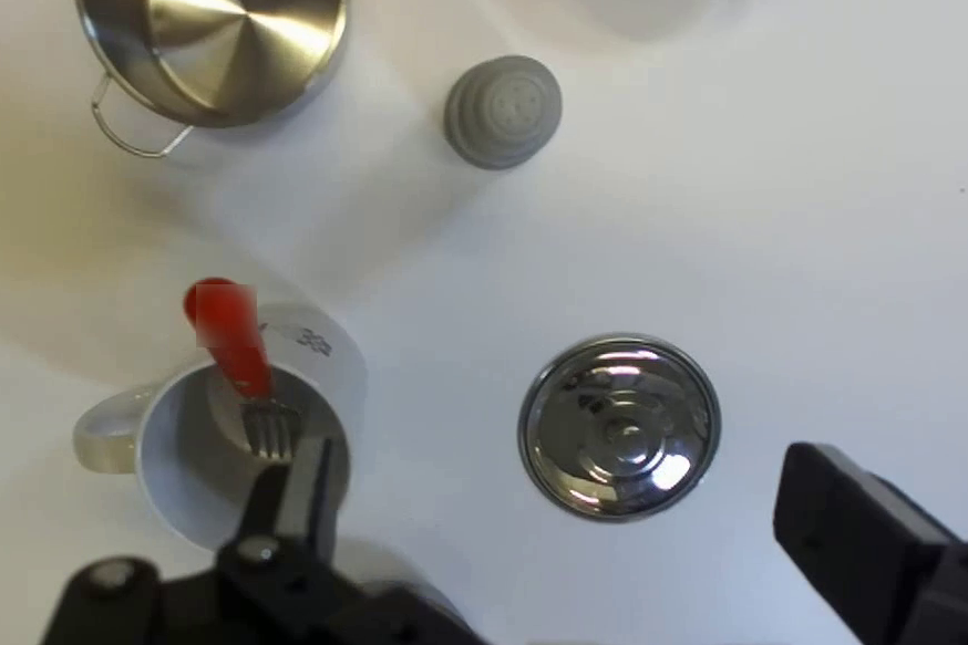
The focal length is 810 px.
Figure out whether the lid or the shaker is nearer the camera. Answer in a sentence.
It's the shaker.

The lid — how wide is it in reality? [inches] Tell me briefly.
3.8 in wide.

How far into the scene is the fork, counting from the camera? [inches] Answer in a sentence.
The fork sits about 9.8 in away.

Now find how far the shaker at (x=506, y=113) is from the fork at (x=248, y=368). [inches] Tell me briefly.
5.1 in

